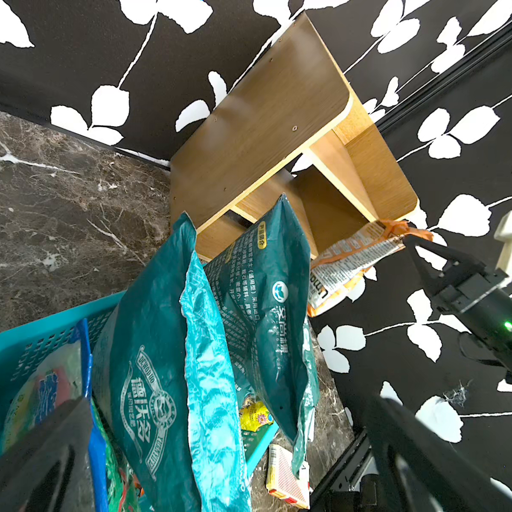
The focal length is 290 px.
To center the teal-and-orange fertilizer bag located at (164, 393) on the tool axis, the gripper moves 38 mm left and 57 mm down.
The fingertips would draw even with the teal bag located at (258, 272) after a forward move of 170 mm.
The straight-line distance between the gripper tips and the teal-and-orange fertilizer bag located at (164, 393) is 85 mm.
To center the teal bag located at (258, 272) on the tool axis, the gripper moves 27 mm right and 53 mm down.
